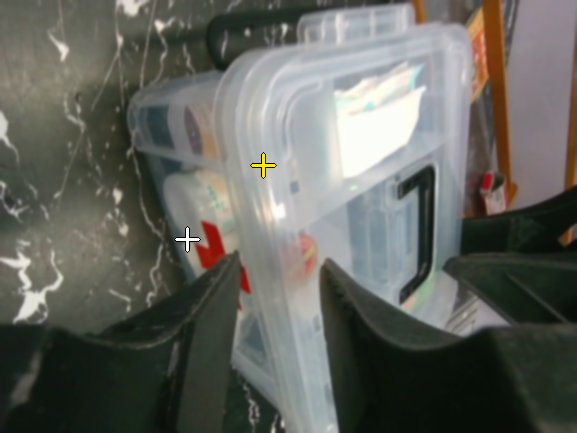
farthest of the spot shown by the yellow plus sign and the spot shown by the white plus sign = The spot shown by the white plus sign.
